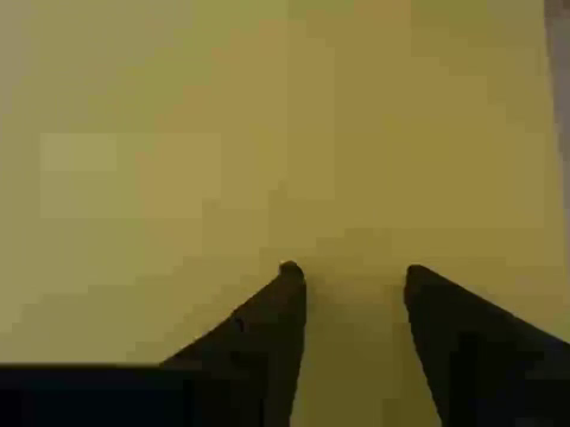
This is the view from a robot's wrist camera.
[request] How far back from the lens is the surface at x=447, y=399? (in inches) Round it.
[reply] Approximately 3 inches
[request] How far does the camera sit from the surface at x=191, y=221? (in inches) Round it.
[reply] Approximately 5 inches
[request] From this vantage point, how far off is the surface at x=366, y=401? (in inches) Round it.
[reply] Approximately 4 inches
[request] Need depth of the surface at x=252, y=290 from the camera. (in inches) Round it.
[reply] Approximately 4 inches
